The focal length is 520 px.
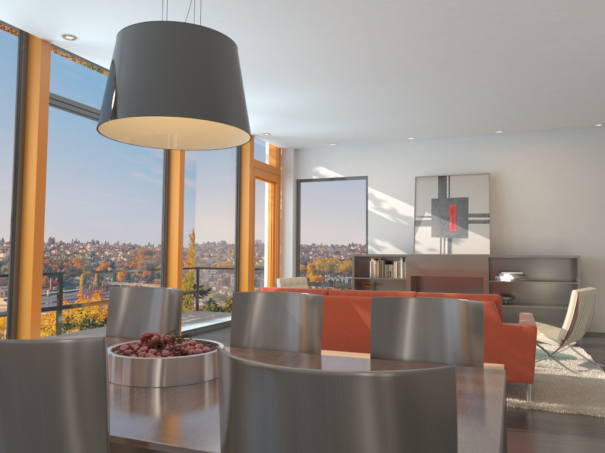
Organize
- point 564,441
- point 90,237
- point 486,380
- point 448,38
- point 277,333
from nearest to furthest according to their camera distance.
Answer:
1. point 486,380
2. point 277,333
3. point 564,441
4. point 448,38
5. point 90,237

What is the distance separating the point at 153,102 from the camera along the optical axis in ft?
5.63

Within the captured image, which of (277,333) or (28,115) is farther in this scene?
(28,115)

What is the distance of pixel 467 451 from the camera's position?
46.8 inches

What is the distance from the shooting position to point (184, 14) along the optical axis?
4.36 m

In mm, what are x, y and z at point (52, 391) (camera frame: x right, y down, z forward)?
(-545, 370, 1142)

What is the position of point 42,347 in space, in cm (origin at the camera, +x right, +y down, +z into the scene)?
(-56, 27, 114)

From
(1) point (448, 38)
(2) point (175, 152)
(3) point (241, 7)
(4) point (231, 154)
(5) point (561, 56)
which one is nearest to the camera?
(3) point (241, 7)

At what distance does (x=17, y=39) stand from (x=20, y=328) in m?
2.67

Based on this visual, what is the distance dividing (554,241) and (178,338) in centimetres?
756

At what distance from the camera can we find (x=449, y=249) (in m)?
8.48

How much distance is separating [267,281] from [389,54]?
17.4 ft

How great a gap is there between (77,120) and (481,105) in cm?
500

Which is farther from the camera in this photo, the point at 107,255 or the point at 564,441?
the point at 107,255

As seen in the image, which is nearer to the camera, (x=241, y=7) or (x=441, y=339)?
(x=441, y=339)

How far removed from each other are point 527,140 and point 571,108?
1402 millimetres

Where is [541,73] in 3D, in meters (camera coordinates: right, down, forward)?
(2.61, -1.62, 5.72)

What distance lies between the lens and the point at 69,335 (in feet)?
17.6

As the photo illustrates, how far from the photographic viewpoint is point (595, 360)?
5.79 metres

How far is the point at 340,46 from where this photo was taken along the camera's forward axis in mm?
5013

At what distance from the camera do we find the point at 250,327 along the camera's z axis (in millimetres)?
2590

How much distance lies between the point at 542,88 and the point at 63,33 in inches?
206

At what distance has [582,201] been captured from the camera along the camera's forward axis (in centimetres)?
813
